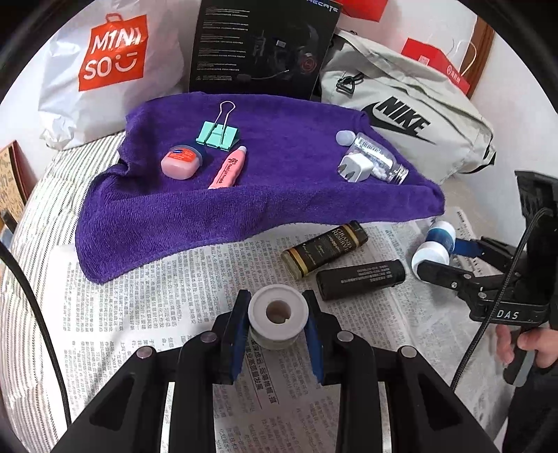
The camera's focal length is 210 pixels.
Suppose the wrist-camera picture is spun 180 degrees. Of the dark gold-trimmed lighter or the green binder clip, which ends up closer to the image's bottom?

the green binder clip

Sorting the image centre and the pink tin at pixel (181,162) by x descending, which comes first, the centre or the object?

the centre

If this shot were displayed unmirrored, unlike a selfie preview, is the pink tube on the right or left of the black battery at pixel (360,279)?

left

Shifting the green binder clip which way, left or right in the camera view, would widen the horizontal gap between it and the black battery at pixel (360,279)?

left

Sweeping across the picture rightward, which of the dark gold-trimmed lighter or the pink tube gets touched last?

the dark gold-trimmed lighter

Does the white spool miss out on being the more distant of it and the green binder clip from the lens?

yes

